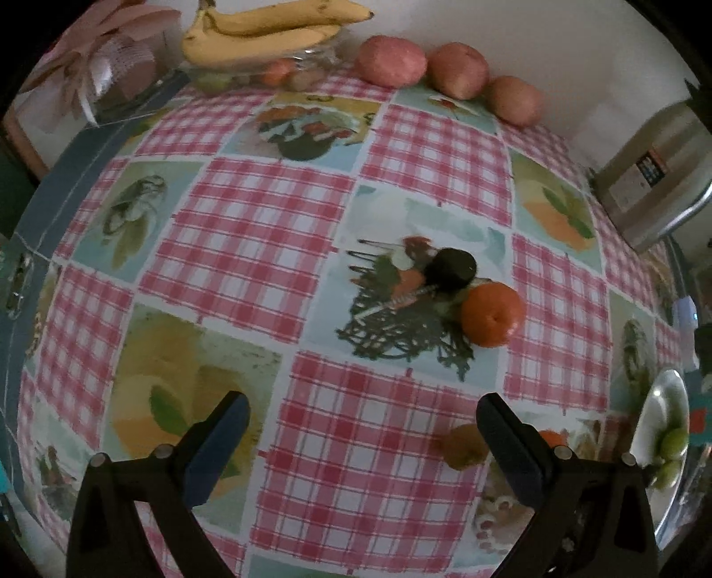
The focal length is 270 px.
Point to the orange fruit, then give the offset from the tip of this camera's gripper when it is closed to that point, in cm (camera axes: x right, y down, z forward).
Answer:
(491, 313), offset (6.8, -3.4, -0.1)

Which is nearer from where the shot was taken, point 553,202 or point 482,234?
point 482,234

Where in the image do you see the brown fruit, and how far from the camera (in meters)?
(463, 444), 0.117 meters

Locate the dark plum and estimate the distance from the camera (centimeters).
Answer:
(452, 266), 14.7 centimeters

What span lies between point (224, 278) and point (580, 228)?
30.9 cm

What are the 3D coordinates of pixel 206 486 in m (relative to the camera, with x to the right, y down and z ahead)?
(-0.049, 0.055, 0.064)

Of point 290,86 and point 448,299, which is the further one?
point 290,86

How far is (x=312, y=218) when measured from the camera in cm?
16.6

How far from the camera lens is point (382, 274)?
16.0cm

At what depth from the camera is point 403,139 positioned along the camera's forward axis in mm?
196

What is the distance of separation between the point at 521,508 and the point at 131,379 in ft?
0.88

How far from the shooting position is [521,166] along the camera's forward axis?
0.21 meters

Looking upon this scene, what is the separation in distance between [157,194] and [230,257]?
106mm

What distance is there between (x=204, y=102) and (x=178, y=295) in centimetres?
24.3

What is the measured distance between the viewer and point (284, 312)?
148 mm

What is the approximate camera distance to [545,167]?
0.22m

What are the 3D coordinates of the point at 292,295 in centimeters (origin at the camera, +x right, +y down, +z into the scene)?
(-3.9, -1.0, 15.1)

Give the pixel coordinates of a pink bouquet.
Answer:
(111,58)

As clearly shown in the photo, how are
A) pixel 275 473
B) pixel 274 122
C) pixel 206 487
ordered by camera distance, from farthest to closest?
pixel 274 122 > pixel 275 473 > pixel 206 487

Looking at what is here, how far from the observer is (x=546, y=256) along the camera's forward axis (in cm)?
17.8

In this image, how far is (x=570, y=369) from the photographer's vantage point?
0.505 feet
